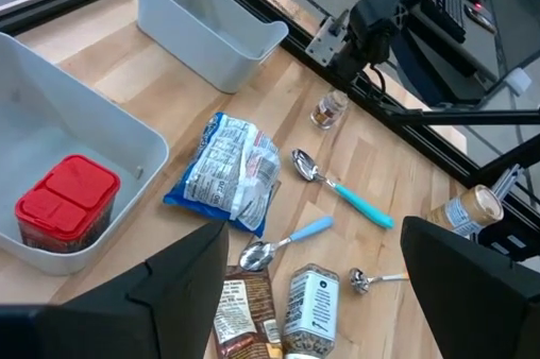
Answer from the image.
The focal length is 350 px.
In the image, the sideways direction toward the red-lidded container at [63, 209] for the gripper is left.
Keeping the gripper fixed, to line up with it the white bin at [24, 118] would have to be pushed in this view to the right.
The way the red-lidded container at [63, 209] must go, vertically in the frame, to land at the white bin at [24, 118] is up.
